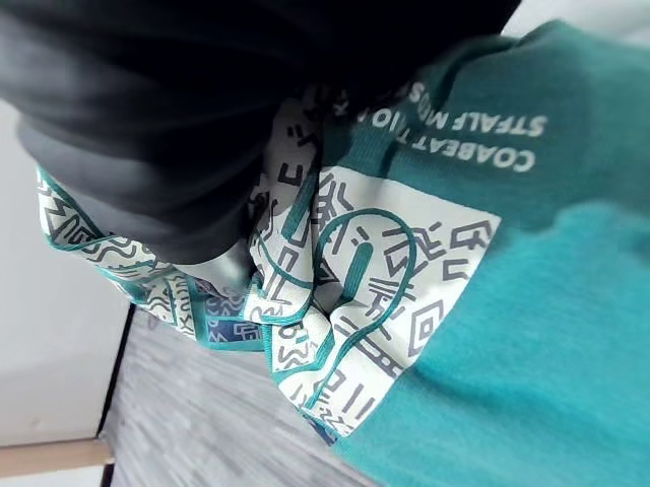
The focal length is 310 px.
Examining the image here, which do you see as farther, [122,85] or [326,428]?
[326,428]

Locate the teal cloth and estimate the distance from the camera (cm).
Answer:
[528, 305], 5.3 cm

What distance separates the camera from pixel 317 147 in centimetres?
7.3

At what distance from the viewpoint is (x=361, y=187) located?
68 mm

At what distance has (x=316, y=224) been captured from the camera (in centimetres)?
7.5

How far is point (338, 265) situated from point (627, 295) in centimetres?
5.1

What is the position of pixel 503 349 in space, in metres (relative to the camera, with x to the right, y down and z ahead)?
(0.034, 0.017, 0.056)

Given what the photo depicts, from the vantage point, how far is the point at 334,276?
76mm

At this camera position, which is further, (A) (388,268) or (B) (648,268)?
(A) (388,268)

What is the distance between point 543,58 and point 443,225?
0.034m

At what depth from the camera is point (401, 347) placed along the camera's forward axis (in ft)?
0.229

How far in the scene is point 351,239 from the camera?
0.235 ft

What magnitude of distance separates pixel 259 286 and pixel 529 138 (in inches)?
2.64

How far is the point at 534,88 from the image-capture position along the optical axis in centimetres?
5.5

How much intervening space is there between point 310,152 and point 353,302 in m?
0.038

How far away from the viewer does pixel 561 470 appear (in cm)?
5.1

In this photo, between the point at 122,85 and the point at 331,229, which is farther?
the point at 331,229

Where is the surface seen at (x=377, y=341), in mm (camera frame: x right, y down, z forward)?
(14, 20, 72)
